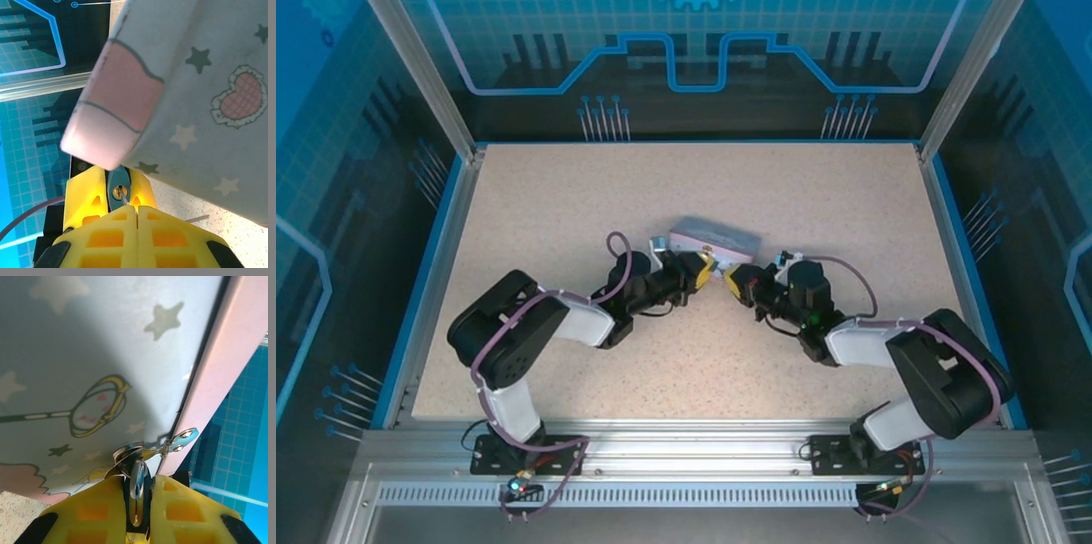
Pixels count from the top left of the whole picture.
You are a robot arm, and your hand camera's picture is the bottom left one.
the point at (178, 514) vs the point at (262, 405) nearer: point at (178, 514)
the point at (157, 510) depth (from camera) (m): 0.067
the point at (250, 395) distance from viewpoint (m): 0.677
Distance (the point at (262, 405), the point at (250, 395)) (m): 0.046
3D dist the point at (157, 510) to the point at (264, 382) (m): 0.742
